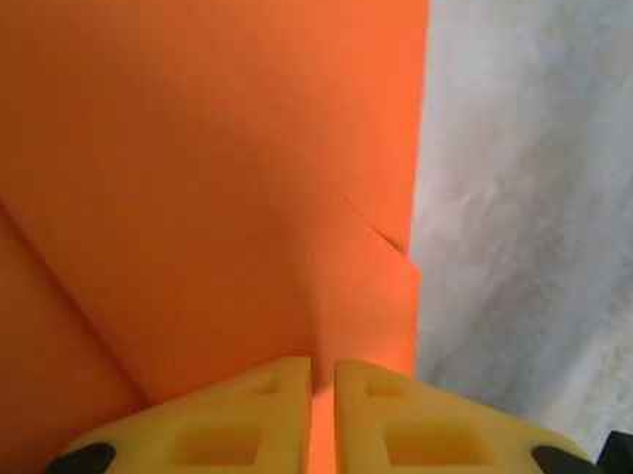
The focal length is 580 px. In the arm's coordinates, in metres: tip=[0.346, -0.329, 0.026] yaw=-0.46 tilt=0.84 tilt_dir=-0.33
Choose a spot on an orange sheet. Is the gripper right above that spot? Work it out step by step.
Orange sheet: pixel (159, 36)
Spot straight below the gripper: (295, 367)
Offset right in the picture: about -0.019 m
Offset up in the picture: about 0.056 m
Picture right, in the arm's axes = (cos(yaw), sin(yaw)) = (cos(-0.46), sin(-0.46)) = (0.896, -0.444)
Picture up, in the arm's axes = (-sin(yaw), cos(yaw)) = (0.444, 0.896)
Move = offset right * picture right + offset up * picture up = -0.019 * (0.896, -0.444) + 0.056 * (0.444, 0.896) = (0.008, 0.059) m
New position = tip + move = (0.346, -0.329) + (0.008, 0.059) = (0.354, -0.270) m
Distance to move = sqrt(0.008^2 + 0.059^2) = 0.060 m
Lined up (within 0.02 m)? 0.060 >= 0.02, so no
